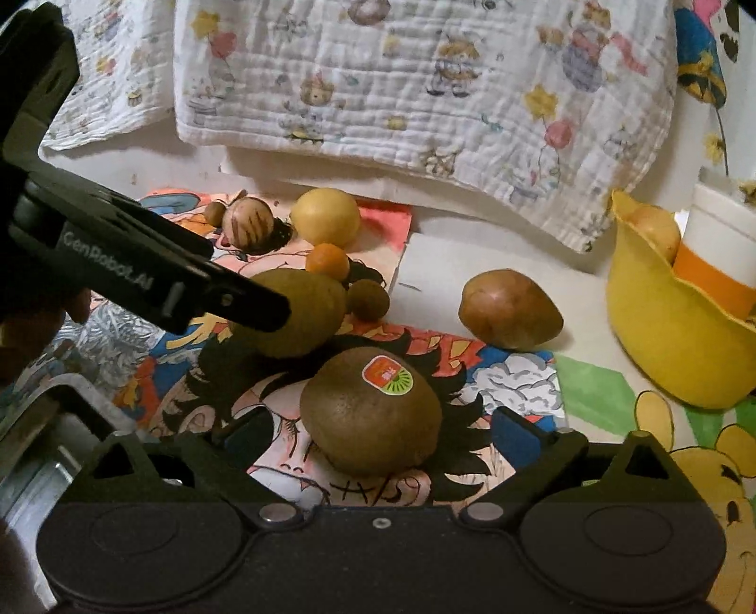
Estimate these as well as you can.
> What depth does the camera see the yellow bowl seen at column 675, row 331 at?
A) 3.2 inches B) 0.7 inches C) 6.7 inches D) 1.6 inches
C)
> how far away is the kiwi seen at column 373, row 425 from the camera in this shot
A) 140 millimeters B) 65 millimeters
A)
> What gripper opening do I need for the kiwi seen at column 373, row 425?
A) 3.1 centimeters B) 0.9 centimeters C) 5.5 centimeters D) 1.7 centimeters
C)
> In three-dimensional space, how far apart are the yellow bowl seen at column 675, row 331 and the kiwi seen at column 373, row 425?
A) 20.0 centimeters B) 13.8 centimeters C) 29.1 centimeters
A)
